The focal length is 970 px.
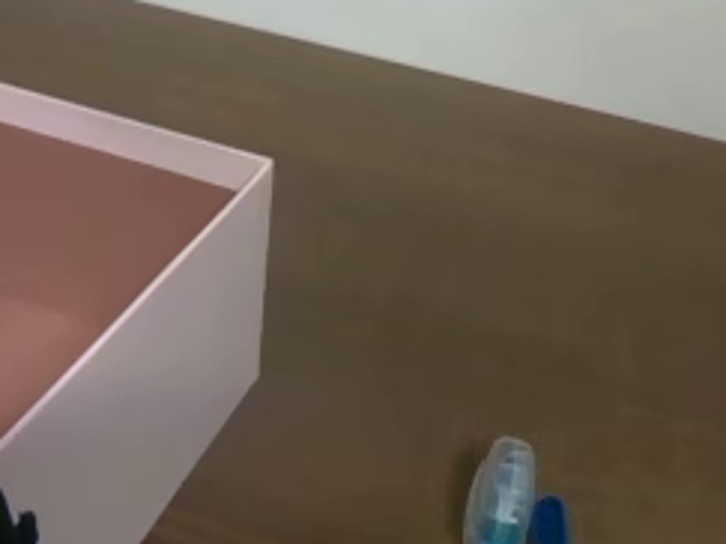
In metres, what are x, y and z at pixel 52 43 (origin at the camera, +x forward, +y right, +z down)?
(0.603, -0.186, -0.139)

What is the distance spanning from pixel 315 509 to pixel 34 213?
147 millimetres

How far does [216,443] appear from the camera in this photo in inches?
13.74

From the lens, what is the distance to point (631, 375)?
401mm

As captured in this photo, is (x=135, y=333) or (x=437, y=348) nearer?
(x=135, y=333)

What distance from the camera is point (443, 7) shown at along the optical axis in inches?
23.97

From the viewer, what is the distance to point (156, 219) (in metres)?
0.35

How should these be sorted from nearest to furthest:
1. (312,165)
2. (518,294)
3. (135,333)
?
(135,333), (518,294), (312,165)

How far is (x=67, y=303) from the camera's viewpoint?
0.39 meters

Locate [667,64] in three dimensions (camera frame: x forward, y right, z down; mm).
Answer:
(582, 191, -130)

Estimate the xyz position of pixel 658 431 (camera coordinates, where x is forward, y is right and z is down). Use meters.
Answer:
(0.374, 0.116, 0.062)

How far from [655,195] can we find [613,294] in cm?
11.1

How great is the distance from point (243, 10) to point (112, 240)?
0.34m

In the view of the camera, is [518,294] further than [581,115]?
No

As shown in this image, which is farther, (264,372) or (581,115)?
(581,115)

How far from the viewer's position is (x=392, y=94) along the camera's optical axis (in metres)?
0.60

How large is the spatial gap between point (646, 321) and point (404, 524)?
0.17 meters

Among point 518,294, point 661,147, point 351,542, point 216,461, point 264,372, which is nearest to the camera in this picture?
point 351,542

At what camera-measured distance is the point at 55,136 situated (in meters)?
0.34

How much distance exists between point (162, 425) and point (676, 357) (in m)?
0.22

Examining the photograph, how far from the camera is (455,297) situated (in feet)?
1.43

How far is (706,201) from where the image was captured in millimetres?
531

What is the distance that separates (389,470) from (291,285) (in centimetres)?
11.3
